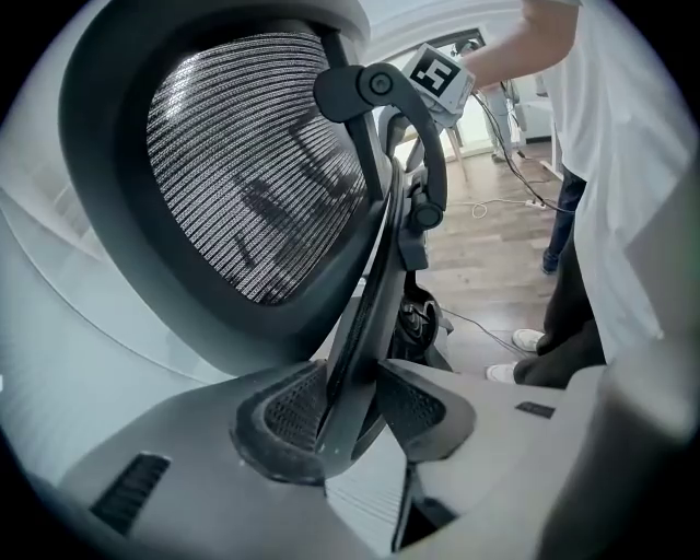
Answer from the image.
Which of these is closer to the viewer: the surface at (503,303) or the surface at (421,359)?
1) the surface at (503,303)
2) the surface at (421,359)
-> 2
By how much does the camera's distance to the surface at (470,350) exceed its distance to the surface at (413,394)?
1) 71.3 cm
2) 104.0 cm
-> 1
How far is the surface at (461,345) from the surface at (413,394)?
1) 103.5 cm
2) 61.8 cm
-> 1
What's farther from the viewpoint: the surface at (473,277) or the surface at (461,345)?
1) the surface at (473,277)
2) the surface at (461,345)
-> 1
Depth of the surface at (446,281) from the viewer?
1) 74.7 cm
2) 51.2 cm
3) 159.2 cm
4) 109.1 cm
-> 4
